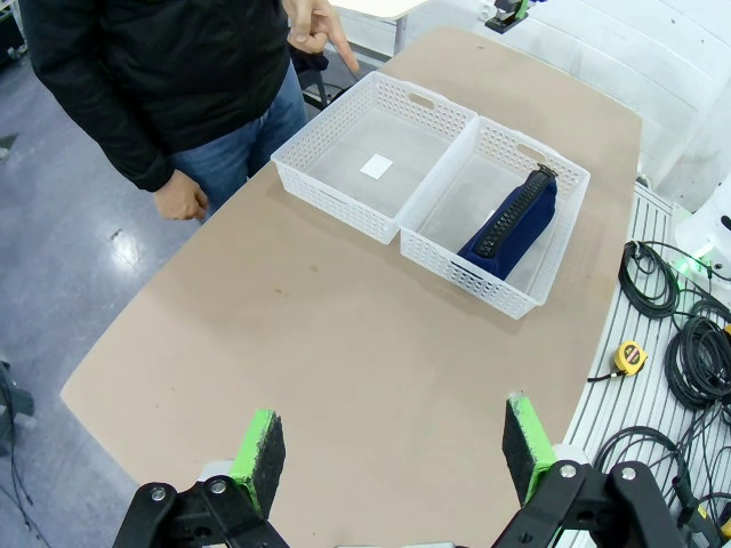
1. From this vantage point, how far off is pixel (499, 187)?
The depth is 656 mm.
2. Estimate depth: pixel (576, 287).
It's 573 mm away.
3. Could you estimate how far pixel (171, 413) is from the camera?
Somewhere near 460 mm.
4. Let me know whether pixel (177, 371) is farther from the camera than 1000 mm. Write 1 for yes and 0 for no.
0
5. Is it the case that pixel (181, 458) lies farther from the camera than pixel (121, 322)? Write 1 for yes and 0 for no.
0
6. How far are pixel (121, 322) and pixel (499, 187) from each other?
Around 626 mm, point to point.
